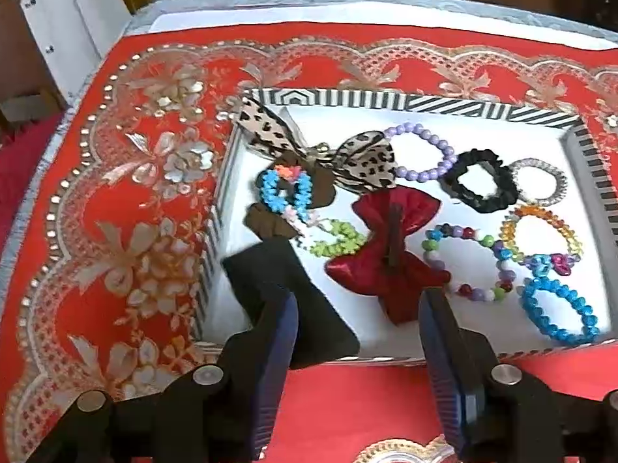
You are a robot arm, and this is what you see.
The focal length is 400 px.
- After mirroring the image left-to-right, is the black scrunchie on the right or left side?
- Left.
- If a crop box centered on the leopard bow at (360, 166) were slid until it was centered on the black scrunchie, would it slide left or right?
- Right.
